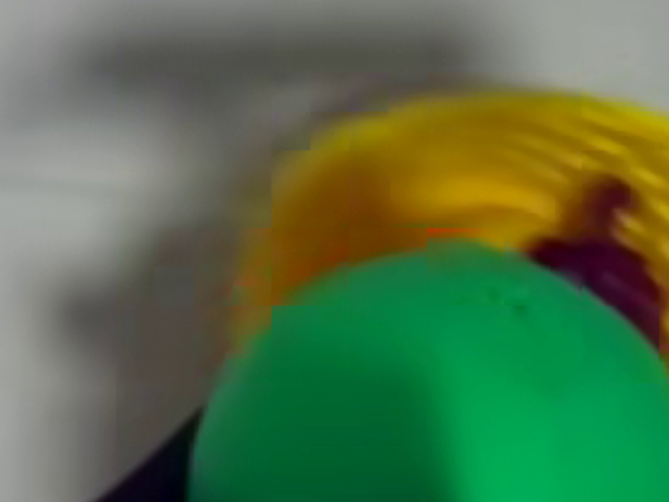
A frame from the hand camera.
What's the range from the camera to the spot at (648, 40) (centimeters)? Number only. 37.6
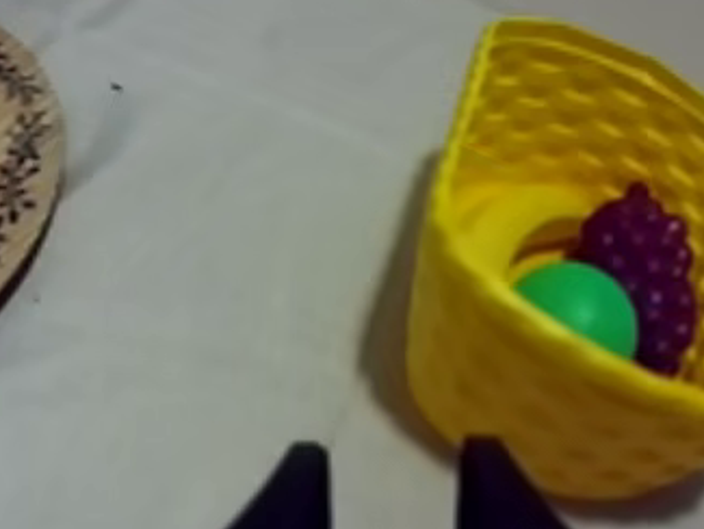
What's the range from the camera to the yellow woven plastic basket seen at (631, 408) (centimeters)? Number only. 27.3
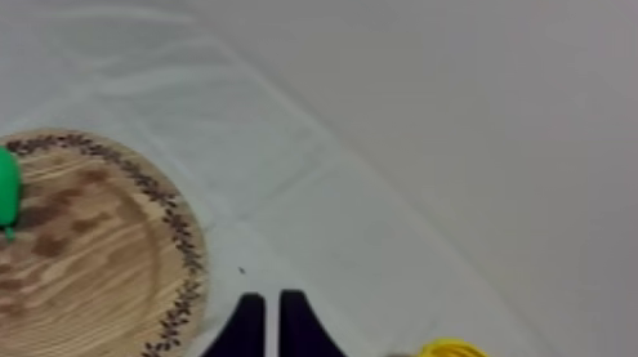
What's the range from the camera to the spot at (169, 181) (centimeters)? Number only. 51.9
